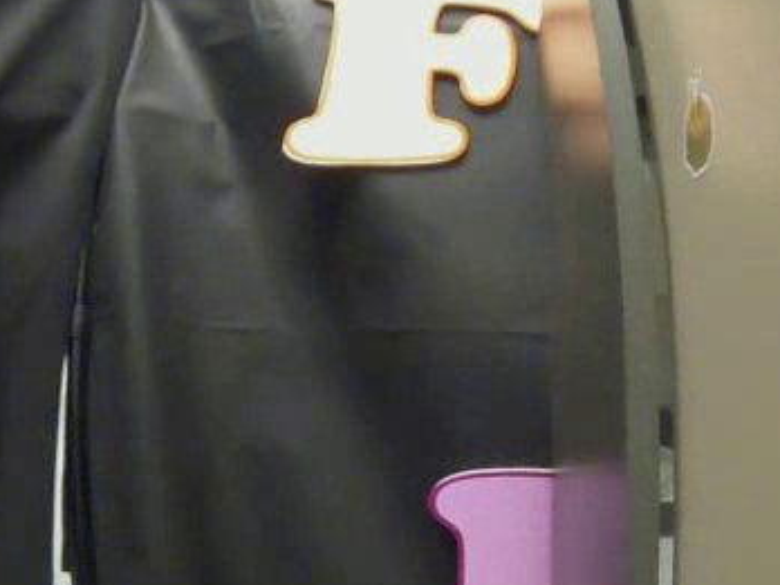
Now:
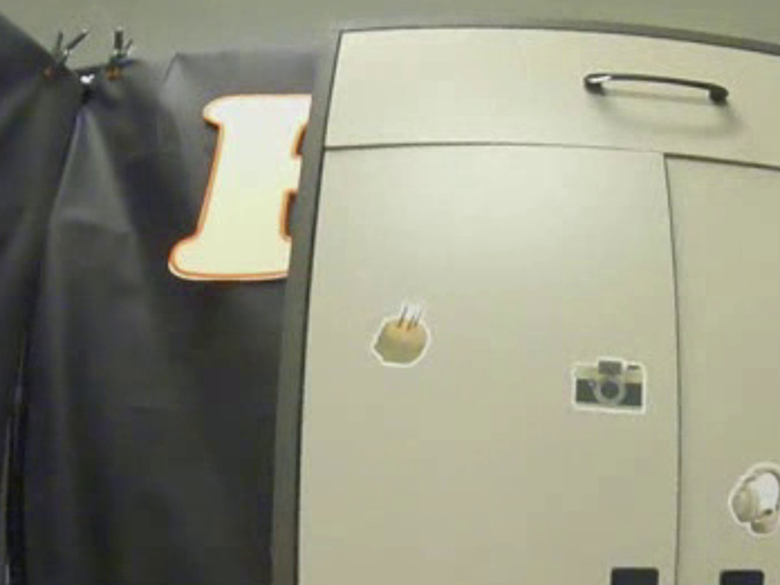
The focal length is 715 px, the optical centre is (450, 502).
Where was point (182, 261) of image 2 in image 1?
[300, 143]
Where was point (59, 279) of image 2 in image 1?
[130, 175]
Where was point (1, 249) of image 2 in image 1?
[58, 133]
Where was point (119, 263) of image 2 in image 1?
[207, 157]
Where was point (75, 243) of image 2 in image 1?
[148, 133]
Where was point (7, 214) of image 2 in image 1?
[67, 91]
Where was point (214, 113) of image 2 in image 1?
out of view
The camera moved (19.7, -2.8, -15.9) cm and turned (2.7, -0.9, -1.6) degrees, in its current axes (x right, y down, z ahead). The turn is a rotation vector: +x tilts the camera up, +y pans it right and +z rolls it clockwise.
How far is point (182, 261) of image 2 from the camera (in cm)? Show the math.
In image 1: (300, 143)
Lens distortion: too large to triangulate
Depth ~ 77.7 cm
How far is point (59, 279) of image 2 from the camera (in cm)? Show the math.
In image 1: (130, 175)
Lens distortion: too large to triangulate
Depth ~ 76.8 cm
